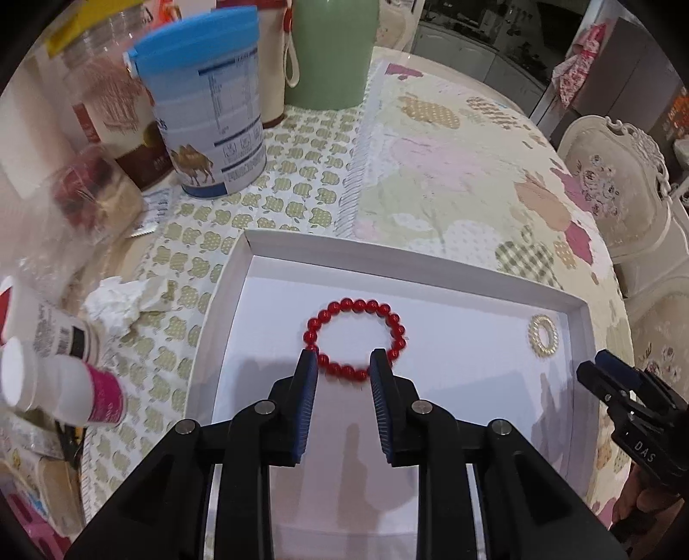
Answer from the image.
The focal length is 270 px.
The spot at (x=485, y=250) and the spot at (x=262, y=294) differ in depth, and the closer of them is the spot at (x=262, y=294).
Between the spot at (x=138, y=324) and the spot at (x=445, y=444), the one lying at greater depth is the spot at (x=138, y=324).
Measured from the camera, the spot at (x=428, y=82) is 41.8 cm away.
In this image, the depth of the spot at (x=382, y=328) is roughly 18.9 cm.
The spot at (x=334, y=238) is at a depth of 18.0 cm.
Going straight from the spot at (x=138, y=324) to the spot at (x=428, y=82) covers 63.5 cm.
